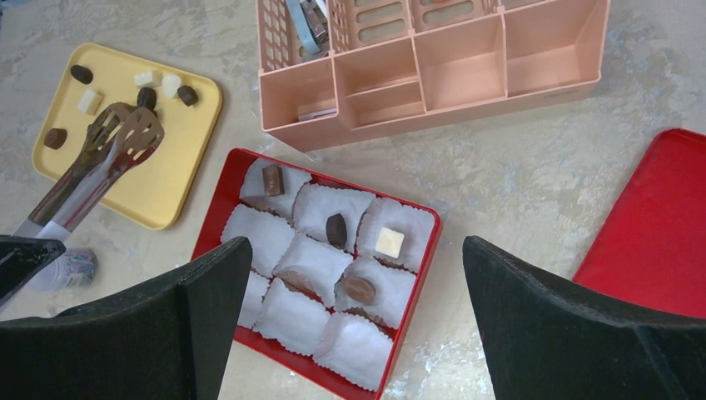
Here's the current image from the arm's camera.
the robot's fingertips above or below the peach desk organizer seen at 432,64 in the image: below
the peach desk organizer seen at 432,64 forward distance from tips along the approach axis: 0.282 m
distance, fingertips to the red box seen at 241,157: 0.315 m
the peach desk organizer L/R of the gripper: right
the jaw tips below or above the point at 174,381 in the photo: above
